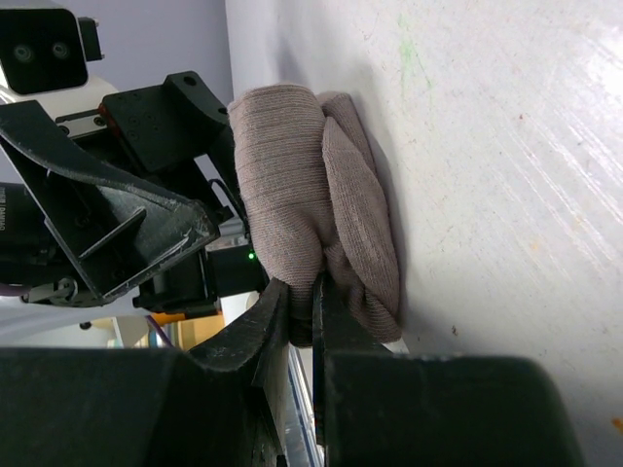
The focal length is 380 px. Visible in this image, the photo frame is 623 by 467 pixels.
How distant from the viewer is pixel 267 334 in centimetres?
8.4

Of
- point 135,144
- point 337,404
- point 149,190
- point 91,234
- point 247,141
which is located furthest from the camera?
point 135,144

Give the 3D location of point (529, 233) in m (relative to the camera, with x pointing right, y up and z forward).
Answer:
(0.037, 0.000, 0.067)

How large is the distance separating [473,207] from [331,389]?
61 millimetres

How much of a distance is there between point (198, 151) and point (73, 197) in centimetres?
7.6

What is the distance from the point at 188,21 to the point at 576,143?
580mm

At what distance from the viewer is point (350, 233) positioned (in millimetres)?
117

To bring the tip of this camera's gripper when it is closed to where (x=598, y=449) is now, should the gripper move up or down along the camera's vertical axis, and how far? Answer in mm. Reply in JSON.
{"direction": "down", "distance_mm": 17}

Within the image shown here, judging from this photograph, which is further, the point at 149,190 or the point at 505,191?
the point at 149,190

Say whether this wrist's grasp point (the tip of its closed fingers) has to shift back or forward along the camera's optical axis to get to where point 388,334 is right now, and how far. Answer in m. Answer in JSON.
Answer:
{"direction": "back", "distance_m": 0.022}

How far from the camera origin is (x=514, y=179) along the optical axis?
0.069 metres

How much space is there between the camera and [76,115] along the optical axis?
0.208m

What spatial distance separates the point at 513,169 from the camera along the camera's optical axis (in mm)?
68

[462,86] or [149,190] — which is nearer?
[462,86]

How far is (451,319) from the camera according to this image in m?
0.098

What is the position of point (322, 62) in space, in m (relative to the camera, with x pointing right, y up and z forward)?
(0.001, 0.070, 0.157)

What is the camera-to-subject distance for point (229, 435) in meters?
0.050

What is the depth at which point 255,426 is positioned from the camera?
0.202 ft

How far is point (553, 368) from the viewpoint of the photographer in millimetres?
68

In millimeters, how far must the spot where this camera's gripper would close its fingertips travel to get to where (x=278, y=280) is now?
24

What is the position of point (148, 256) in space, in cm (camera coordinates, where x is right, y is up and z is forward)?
(-7.4, -1.1, 16.5)

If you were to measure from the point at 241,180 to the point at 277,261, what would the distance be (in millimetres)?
31

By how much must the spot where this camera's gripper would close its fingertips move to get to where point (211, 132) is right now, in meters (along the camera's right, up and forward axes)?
(-0.057, 0.076, 0.072)

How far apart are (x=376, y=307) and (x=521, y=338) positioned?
0.055 meters

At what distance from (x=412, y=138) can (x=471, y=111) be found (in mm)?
25

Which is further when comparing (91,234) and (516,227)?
(91,234)

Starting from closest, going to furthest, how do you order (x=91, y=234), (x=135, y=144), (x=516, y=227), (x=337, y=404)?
(x=337, y=404)
(x=516, y=227)
(x=91, y=234)
(x=135, y=144)
